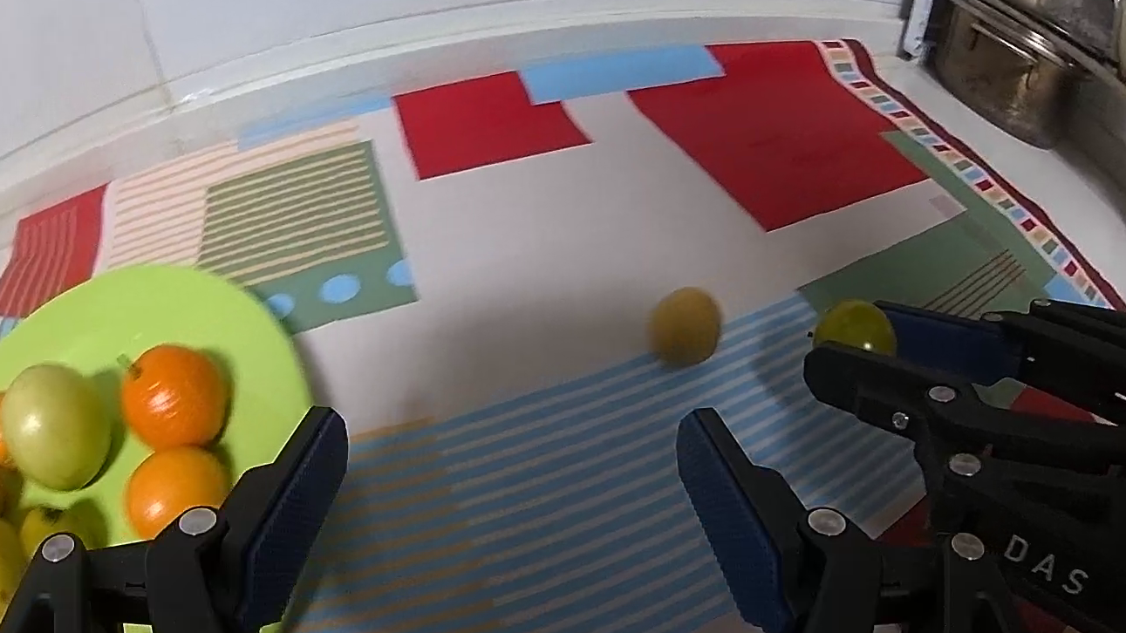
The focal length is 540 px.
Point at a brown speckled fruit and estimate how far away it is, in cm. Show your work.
Pixel: (685, 321)
Endpoints: (685, 288), (685, 366)
Size in pixels = 366 − 288 = 78 px
True size ≈ 2.8 cm
Depth = focal length × true size ÷ size in pixels = 540 × 2.8 ÷ 78 = 19.4 cm
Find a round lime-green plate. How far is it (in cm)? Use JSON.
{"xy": [118, 313], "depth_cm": 20.0}
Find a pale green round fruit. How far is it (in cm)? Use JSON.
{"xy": [64, 431], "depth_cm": 13.4}
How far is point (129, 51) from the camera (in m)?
0.26
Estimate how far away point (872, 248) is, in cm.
23.8
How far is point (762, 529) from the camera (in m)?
0.07
